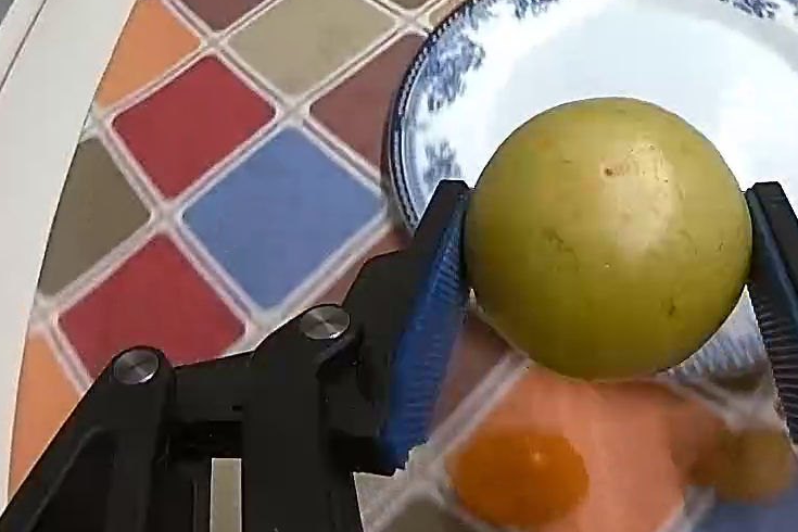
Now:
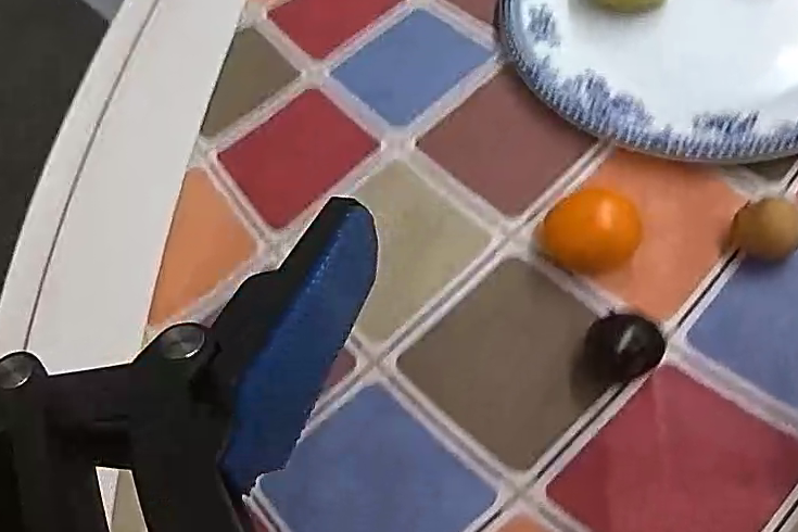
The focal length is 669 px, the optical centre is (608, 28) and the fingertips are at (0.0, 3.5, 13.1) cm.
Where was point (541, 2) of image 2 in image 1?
[440, 138]
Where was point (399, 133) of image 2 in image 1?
[267, 314]
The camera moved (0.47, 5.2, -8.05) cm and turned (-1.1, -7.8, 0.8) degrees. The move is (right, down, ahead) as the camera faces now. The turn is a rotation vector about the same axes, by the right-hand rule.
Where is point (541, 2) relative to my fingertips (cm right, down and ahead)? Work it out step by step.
In image 1: (440, 138)
Lens distortion: small
Without the rotation = (440, 138) rotated by (1.1, 7.8, -0.8) degrees = (536, 124)
Disparity in y = 124 - 2 = 122 px
Pixels from centre = 124 - 28 = 96 px
Depth = (focal length · move down - pixels from centre · move ahead) / disparity = (669 · 5.2 - 96 · (-8.05)) / 122 = (3478.8 - (-772.8)) / 122 = 4251.6 / 122 = 34.8 cm
Right of the camera = (x - centre x) · depth / focal length = (541 - 608) · 34.8 / 669 = -3.5 cm
Down from the camera = (y - centre y) · depth / focal length = (2 - 28) · 34.8 / 669 = -1.4 cm
From the fingertips = (right, down, depth) - fingertips = (-3.5, -1.4, 34.8) - (0.0, 3.5, 13.1) = (-3.5, -4.9, 21.7) cm
If I closed now, would that point be between the fingertips? no
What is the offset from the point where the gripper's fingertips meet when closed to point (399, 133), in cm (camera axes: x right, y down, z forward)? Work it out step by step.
In image 1: (267, 314)
Lens distortion: too large to triangulate
Depth by eye ≈ 30.3 cm
Right of the camera ≈ -9.9 cm
Down from the camera ≈ 4.9 cm
From the fingertips = (right, down, depth) - fingertips = (-9.9, 4.9, 30.3) - (0.0, 3.5, 13.1) = (-9.9, 1.4, 17.2) cm
If I closed now, would that point be between the fingertips? no
